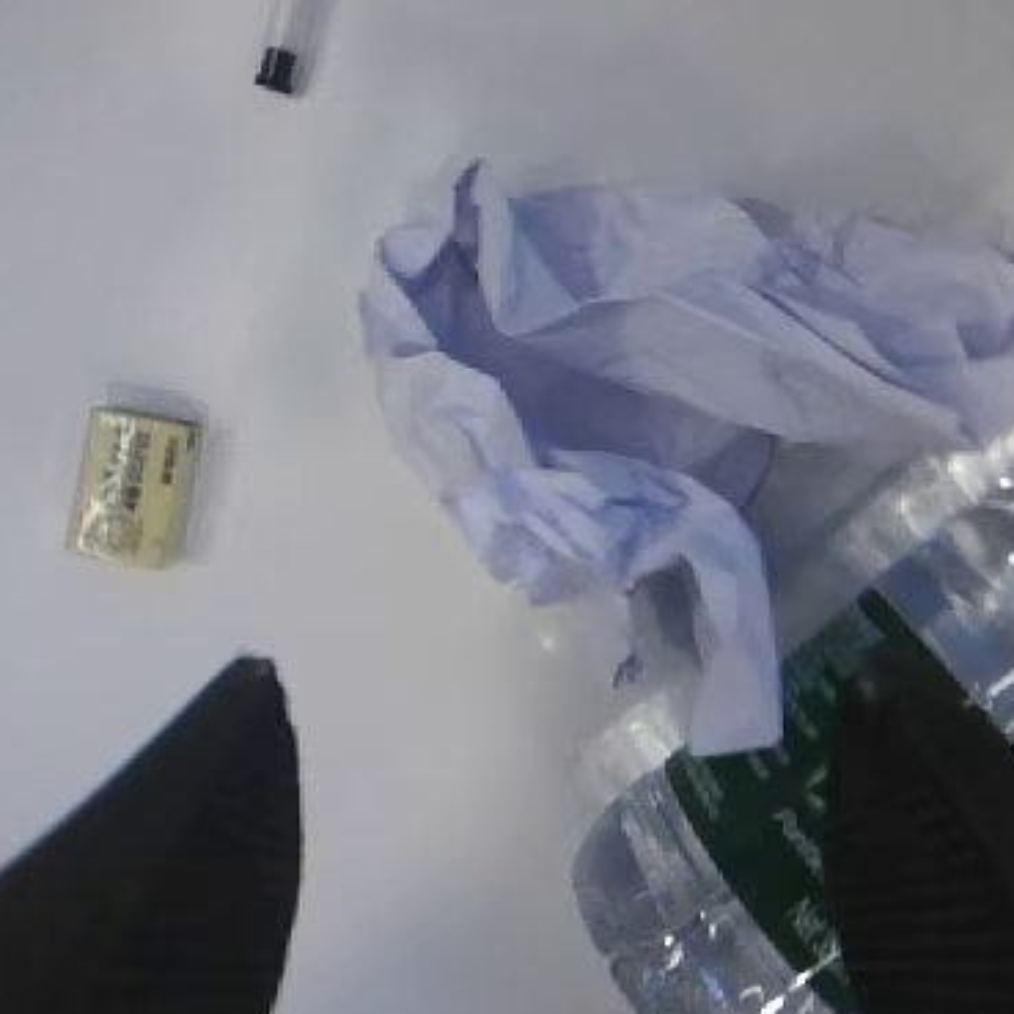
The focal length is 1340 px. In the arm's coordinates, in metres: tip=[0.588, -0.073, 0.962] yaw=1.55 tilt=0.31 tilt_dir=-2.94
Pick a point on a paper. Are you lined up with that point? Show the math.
Paper: at (594, 353)
Going straight down, the gripper lands at: (576, 527)
Gap right in the image: about 0.001 m
Gap up in the image: about 0.020 m
Image right, in the arm's axes = (cos(yaw), sin(yaw)) = (cos(1.55), sin(1.55)) = (0.021, 1.000)
Image up, in the arm's axes = (-sin(yaw), cos(yaw)) = (-1.000, 0.021)
Move = gap right * image right + gap up * image up = 0.001 * (0.021, 1.000) + 0.020 * (-1.000, 0.021) = (-0.020, 0.001) m
New position = tip + move = (0.588, -0.073) + (-0.020, 0.001) = (0.568, -0.072) m
Length of the move = sqrt((-0.020)^2 + 0.001^2) = 0.02002 m
Lined up (within 0.02 m)? 0.02002 >= 0.02, so no
